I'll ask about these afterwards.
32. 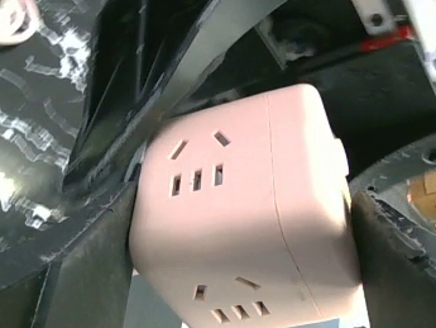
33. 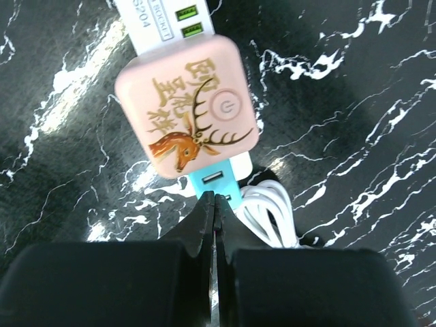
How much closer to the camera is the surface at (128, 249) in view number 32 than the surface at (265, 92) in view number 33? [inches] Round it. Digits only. 3
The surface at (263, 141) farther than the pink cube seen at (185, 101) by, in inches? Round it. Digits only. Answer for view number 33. 5
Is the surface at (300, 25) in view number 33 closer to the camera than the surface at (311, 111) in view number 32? No
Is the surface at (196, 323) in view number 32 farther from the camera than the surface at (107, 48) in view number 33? No
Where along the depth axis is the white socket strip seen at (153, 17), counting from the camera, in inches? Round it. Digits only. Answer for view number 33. 5
